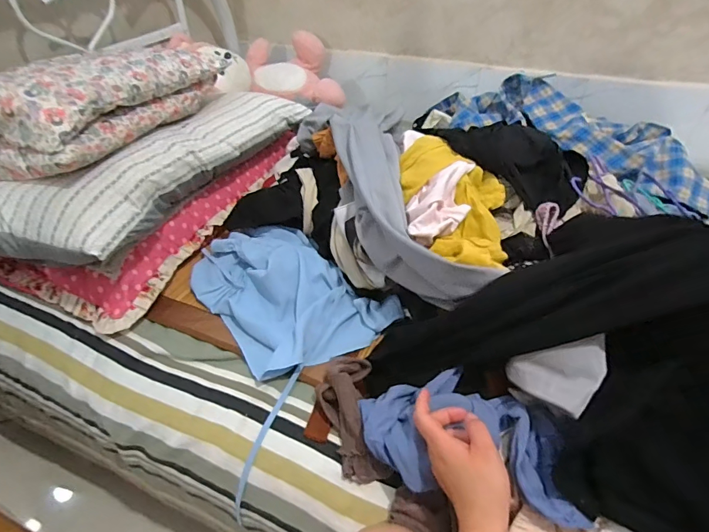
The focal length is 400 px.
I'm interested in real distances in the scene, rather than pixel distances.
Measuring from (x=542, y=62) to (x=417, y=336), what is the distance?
111.5 cm

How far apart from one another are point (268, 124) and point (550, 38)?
35.67 inches

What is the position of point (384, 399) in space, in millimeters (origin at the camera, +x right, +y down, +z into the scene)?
(38, 172, 524)

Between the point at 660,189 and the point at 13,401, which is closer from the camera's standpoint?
the point at 13,401

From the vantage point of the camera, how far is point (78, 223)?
22.91 inches

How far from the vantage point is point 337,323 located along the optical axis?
68.8cm

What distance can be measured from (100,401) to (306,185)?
526mm

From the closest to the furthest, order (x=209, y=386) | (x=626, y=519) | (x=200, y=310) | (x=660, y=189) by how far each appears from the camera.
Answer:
(x=626, y=519), (x=209, y=386), (x=200, y=310), (x=660, y=189)

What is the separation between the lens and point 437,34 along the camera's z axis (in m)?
1.32

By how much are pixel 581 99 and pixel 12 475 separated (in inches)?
73.92

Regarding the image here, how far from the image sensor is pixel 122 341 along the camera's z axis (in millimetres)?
659

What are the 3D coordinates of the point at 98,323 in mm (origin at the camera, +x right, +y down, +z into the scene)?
(-434, 97, 663)

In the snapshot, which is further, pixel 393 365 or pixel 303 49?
pixel 303 49

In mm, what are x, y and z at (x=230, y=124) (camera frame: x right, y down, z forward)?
(-273, -311, 872)

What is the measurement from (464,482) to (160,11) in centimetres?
145.6

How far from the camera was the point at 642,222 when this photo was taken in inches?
20.54

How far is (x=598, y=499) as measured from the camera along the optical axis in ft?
1.49

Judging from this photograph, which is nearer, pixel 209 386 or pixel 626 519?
pixel 626 519

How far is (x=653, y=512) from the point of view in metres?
0.44

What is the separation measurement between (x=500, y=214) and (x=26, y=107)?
740mm

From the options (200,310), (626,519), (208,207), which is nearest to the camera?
(626,519)

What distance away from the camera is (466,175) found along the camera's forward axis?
2.118ft

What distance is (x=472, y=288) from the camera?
52.9cm
